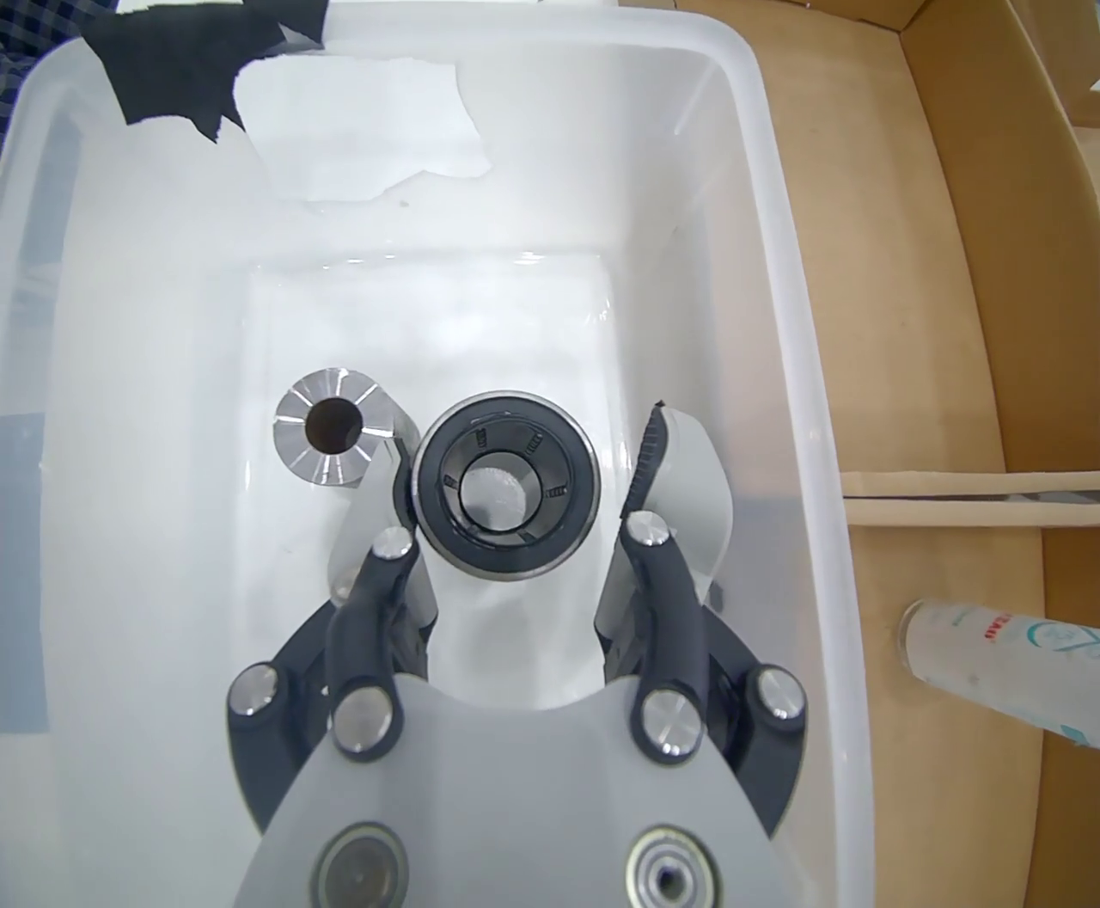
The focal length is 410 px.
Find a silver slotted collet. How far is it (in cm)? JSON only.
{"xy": [332, 429], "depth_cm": 13.3}
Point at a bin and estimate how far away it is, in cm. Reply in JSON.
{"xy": [779, 282], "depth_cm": 9.6}
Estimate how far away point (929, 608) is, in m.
0.176
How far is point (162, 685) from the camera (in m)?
0.131
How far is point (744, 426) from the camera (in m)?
0.109
